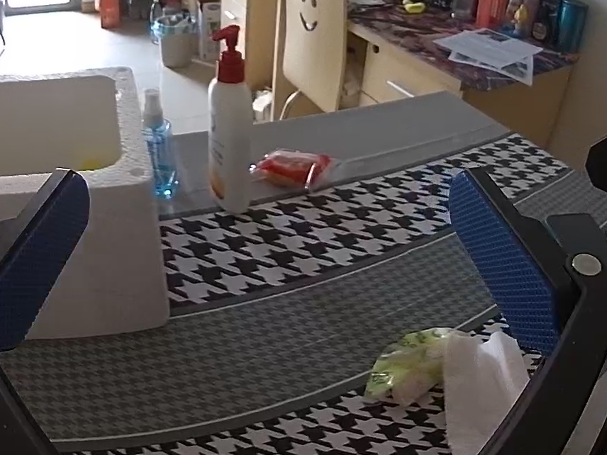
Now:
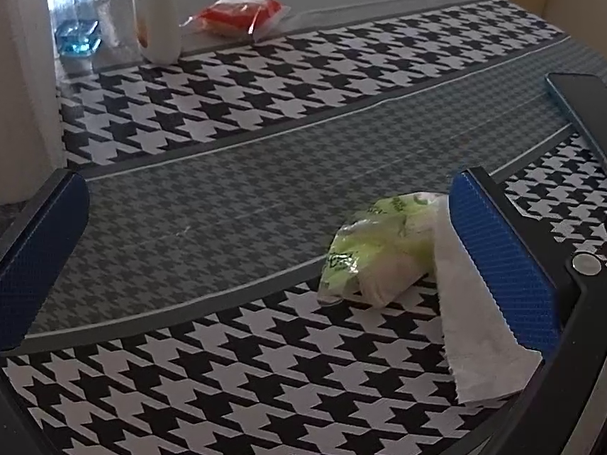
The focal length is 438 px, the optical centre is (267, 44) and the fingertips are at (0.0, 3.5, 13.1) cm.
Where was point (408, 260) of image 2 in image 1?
[426, 376]
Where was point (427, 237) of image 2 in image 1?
[440, 361]
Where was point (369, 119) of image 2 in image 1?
[401, 265]
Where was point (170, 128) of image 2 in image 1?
[248, 273]
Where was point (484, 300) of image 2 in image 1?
[478, 398]
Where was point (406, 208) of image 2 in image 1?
[426, 341]
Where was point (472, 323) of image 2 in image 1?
[467, 416]
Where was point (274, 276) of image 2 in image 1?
[333, 385]
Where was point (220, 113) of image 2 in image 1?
[286, 261]
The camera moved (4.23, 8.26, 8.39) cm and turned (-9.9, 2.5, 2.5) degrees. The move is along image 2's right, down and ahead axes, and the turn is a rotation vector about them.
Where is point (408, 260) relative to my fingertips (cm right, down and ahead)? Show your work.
Match in image 1: (426, 376)
Lens distortion: too large to triangulate
Estimated depth ≈ 18.2 cm
Right of the camera ≈ 6.7 cm
Down from the camera ≈ 10.2 cm
From the fingertips = (right, down, depth) - fingertips = (6.7, 10.2, 18.2) - (0.0, 3.5, 13.1) = (6.7, 6.7, 5.1) cm
Between the fingers? no
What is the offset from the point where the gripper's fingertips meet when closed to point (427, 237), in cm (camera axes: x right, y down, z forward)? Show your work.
Match in image 1: (440, 361)
Lens distortion: too large to triangulate
Estimated depth ≈ 19.0 cm
Right of the camera ≈ 7.9 cm
Down from the camera ≈ 9.5 cm
From the fingertips = (right, down, depth) - fingertips = (7.9, 9.5, 19.0) - (0.0, 3.5, 13.1) = (7.9, 6.0, 5.9) cm
Between the fingers? no
